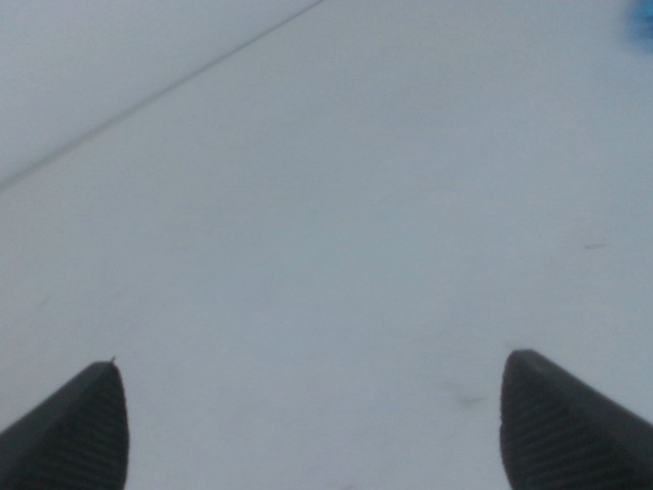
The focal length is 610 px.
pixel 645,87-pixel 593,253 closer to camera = pixel 593,253
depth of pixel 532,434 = 0.104 m
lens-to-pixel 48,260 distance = 0.493 m
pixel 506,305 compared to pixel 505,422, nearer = pixel 505,422
